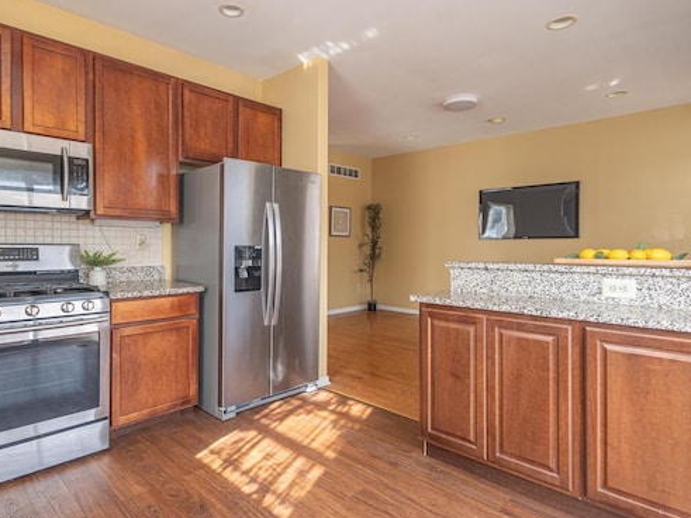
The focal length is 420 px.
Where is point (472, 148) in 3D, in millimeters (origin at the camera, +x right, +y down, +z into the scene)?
(1893, -1679, 6543)

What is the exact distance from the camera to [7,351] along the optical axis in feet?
6.47

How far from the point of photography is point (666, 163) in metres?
5.05

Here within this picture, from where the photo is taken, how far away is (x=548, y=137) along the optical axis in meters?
5.84

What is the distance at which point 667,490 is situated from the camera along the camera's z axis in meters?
1.74

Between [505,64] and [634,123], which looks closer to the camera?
[505,64]

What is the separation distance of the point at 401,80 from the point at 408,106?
0.78 metres

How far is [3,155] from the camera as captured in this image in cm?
216

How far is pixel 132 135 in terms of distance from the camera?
270cm

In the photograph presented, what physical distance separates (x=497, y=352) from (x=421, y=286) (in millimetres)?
5072

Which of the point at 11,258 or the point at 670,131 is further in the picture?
the point at 670,131

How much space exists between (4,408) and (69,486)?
508mm

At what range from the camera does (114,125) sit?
103 inches

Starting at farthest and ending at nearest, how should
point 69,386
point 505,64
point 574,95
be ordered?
point 574,95 > point 505,64 > point 69,386

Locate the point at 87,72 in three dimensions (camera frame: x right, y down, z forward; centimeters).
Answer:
(-162, -117, 248)

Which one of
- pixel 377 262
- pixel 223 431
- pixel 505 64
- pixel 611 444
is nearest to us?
pixel 611 444

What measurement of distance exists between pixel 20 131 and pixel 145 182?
0.75 metres

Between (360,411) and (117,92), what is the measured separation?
2757 mm

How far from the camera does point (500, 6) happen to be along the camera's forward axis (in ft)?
9.19

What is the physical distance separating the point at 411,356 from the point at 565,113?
341cm

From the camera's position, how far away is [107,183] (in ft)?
8.47

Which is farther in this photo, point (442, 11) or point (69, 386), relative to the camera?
point (442, 11)

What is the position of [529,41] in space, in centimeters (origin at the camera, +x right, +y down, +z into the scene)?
(140, -167, 333)
